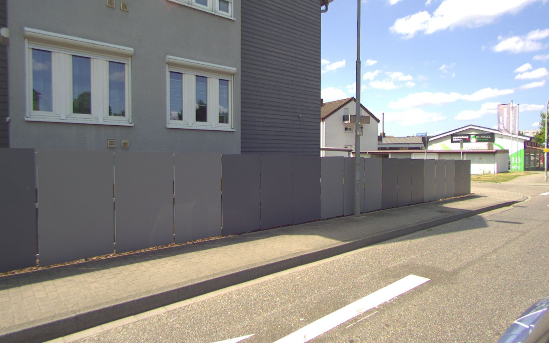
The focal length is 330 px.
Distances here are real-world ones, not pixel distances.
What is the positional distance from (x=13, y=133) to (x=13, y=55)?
125cm

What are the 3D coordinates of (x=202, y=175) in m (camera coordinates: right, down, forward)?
(-1.22, 0.06, 5.50)

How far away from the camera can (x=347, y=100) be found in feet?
165

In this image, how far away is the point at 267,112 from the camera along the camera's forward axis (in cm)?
1033

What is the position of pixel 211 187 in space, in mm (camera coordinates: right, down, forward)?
(-1093, 267, 5636)

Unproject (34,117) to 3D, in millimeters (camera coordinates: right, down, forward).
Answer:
(-4153, -905, 5480)

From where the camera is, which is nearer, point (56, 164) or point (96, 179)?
point (56, 164)

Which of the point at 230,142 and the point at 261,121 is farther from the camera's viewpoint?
the point at 261,121

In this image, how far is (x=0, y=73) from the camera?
235 inches

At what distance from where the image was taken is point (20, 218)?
3.83 m

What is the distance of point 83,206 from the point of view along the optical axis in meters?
4.29

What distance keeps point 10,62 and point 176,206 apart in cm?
359

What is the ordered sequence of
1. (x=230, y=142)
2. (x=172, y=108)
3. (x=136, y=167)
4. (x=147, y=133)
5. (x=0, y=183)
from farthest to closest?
(x=230, y=142), (x=172, y=108), (x=147, y=133), (x=136, y=167), (x=0, y=183)

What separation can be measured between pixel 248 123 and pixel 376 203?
428 cm

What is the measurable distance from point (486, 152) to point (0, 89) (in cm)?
3935

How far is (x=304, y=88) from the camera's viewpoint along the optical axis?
1138 cm

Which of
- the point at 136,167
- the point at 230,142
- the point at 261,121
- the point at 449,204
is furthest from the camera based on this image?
the point at 449,204

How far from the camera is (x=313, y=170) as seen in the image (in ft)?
24.3

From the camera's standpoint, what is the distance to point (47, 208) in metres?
4.02

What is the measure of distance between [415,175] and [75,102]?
961 centimetres

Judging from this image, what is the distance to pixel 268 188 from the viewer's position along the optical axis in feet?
21.4

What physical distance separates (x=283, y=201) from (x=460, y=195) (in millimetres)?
10031

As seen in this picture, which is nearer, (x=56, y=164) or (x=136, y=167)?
(x=56, y=164)
